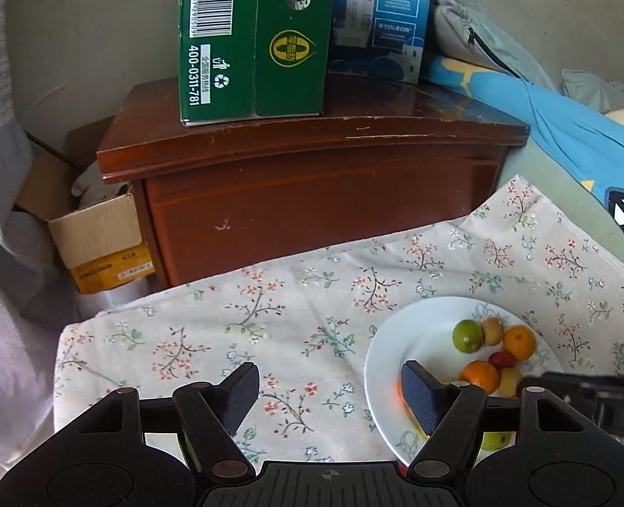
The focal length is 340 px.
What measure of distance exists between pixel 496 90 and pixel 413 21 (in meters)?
0.165

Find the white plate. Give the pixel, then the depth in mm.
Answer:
[386,350], 280 mm

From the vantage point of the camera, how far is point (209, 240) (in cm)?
31.6

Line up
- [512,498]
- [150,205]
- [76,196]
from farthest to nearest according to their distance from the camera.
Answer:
[76,196] > [150,205] > [512,498]

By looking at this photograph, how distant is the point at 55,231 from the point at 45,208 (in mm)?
57

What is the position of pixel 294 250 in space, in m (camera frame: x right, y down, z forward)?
(-0.018, -0.004, 0.367)

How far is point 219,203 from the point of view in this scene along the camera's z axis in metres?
0.296

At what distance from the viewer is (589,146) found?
298mm

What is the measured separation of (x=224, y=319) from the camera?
314 mm

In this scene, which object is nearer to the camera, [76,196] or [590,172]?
[590,172]

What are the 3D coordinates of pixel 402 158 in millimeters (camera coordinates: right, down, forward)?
(93, -101, 344)

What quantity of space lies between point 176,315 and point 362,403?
191 mm

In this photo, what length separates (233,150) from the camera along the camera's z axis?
25.7 cm

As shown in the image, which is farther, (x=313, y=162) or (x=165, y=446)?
(x=313, y=162)

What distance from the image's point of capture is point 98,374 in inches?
9.93

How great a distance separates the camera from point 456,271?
37.8 centimetres

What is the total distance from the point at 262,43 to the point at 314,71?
0.155ft

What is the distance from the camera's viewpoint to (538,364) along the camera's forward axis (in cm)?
26.9
